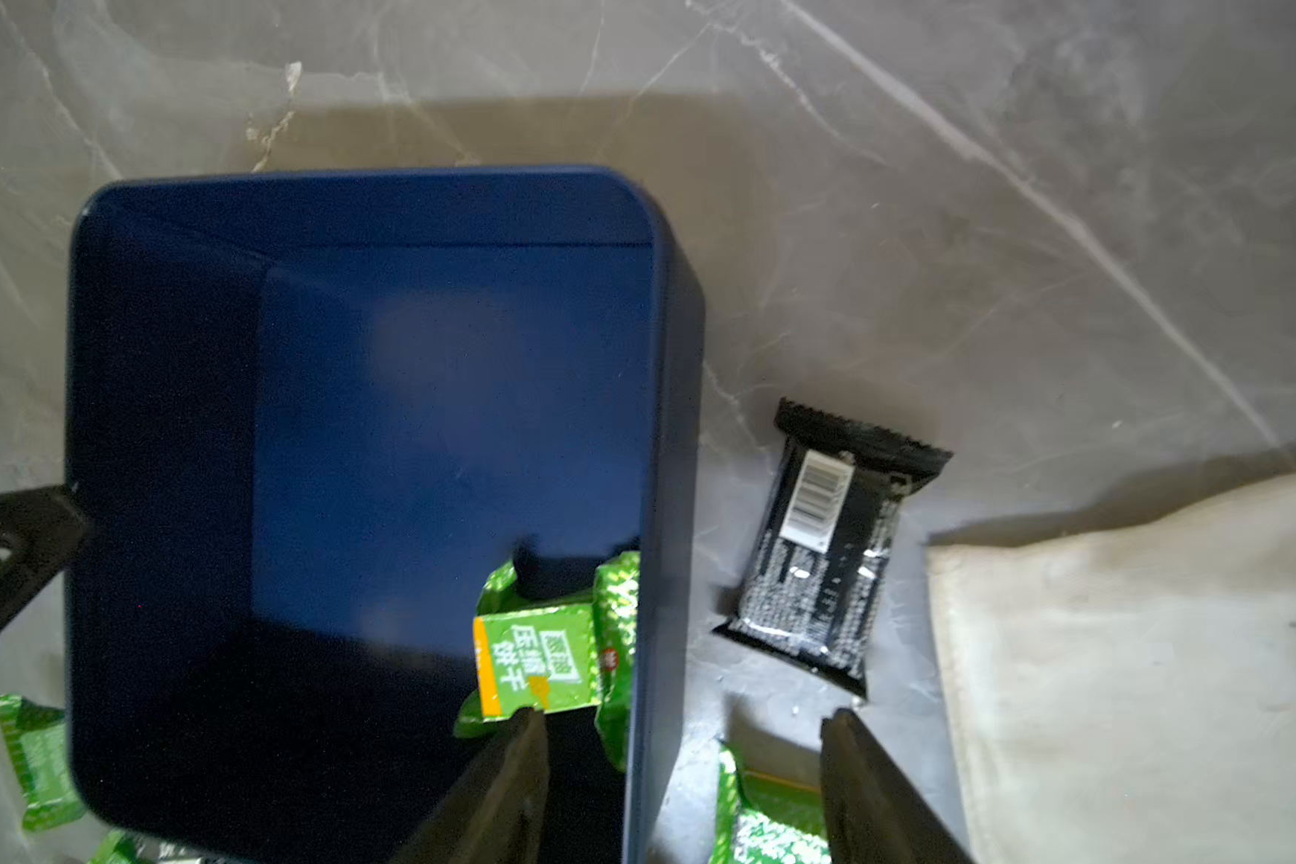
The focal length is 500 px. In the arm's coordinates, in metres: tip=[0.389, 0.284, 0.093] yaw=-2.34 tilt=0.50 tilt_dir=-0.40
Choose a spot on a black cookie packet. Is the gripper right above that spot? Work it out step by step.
Black cookie packet: pixel (850, 469)
Where the gripper would land: (720, 602)
Offset right in the picture ≈ 0.041 m
Offset up in the picture ≈ 0.045 m
Picture right, in the arm's axes = (cos(yaw), sin(yaw)) = (cos(-2.34), sin(-2.34)) = (-0.696, -0.718)
Picture up, in the arm's axes = (-sin(yaw), cos(yaw)) = (0.718, -0.696)
Move = offset right × picture right + offset up × picture up = 0.041 × (-0.696, -0.718) + 0.045 × (0.718, -0.696) = (0.004, -0.061) m
Target = tip + move = (0.389, 0.284) + (0.004, -0.061) = (0.393, 0.223) m
Length of the move = √(0.004² + (-0.061)²) = 0.061 m
Lined up (within 0.02 m)? 0.061 ≥ 0.02, so no
